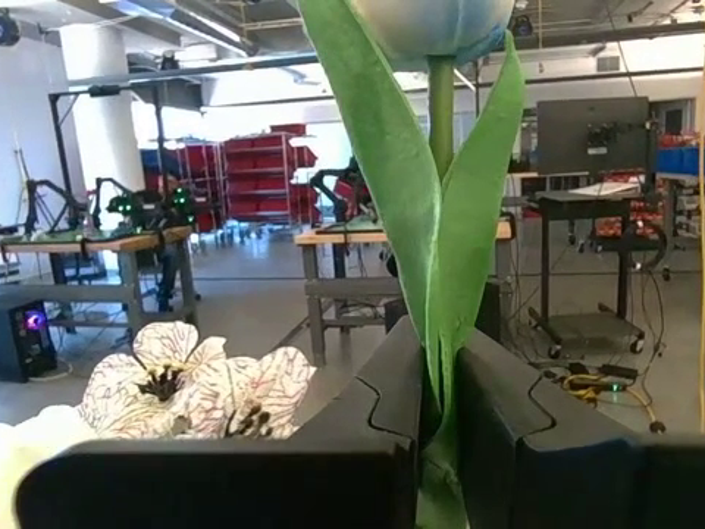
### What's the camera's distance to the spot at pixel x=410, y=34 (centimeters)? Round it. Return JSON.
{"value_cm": 9}

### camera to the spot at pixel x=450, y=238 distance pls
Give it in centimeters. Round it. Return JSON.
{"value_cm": 9}

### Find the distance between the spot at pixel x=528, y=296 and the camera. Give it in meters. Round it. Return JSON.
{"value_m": 3.35}

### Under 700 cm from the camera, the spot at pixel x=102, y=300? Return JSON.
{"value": true}

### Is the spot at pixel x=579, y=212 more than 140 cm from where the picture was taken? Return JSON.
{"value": true}

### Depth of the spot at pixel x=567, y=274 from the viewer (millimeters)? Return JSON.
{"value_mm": 4103}

